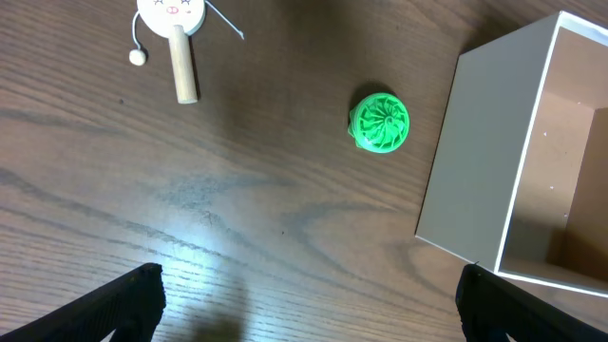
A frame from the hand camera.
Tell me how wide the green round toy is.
The green round toy: about 51 mm.
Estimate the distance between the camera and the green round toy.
Around 263 mm.
